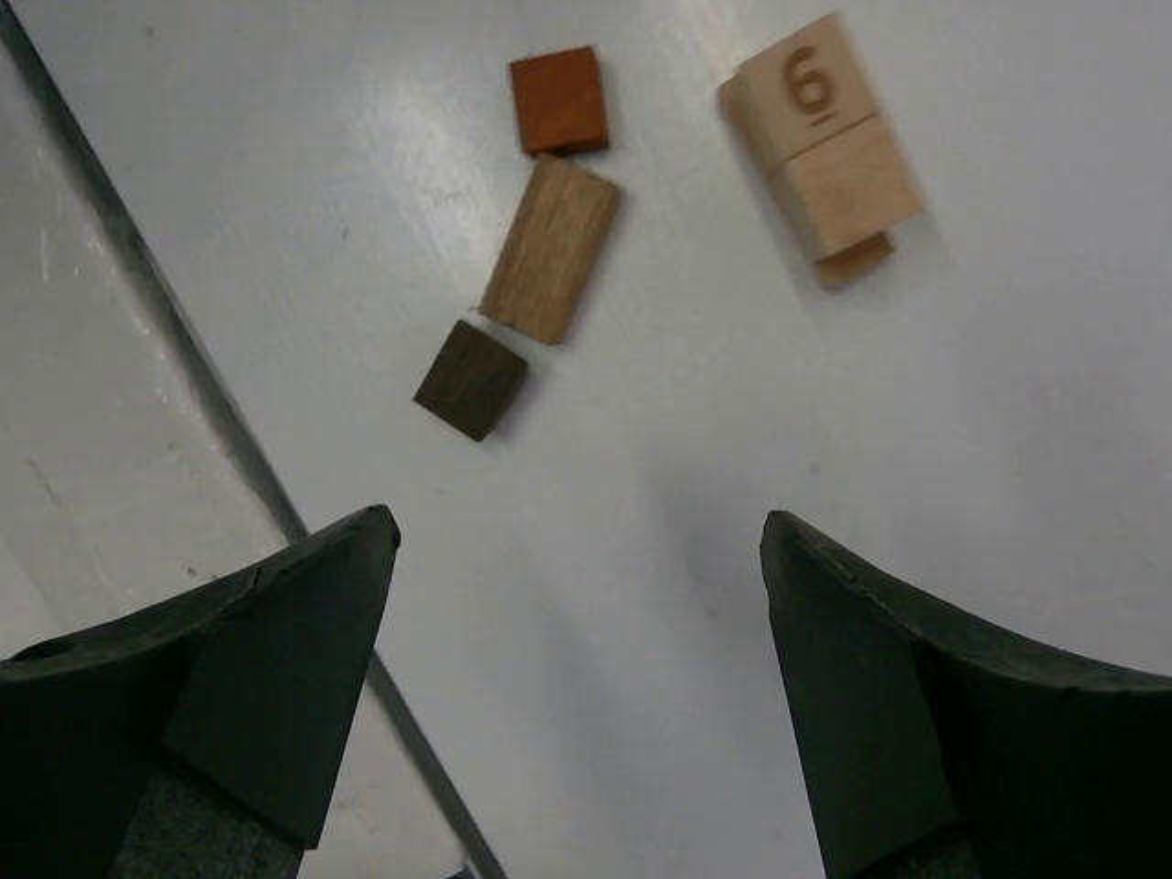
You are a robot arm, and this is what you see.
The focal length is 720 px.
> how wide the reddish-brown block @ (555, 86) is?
Roughly 0.029 meters
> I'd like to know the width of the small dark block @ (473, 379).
Roughly 0.031 meters
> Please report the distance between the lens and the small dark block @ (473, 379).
Roughly 0.256 meters
